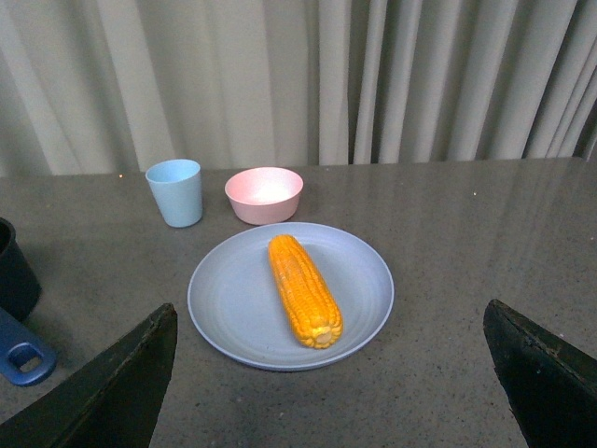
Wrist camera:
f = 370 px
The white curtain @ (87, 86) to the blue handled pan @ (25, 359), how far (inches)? 20.7
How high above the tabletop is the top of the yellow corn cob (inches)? 1.9
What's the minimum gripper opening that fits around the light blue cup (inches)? 2.6
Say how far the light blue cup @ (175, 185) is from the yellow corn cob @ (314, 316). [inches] 11.0
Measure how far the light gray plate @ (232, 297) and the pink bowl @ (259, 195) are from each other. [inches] 9.2
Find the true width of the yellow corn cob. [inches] 1.9
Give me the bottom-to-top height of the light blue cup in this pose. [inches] 3.1
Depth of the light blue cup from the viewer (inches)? 19.9
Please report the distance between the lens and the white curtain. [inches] 25.0
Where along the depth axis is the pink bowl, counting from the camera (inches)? 24.2
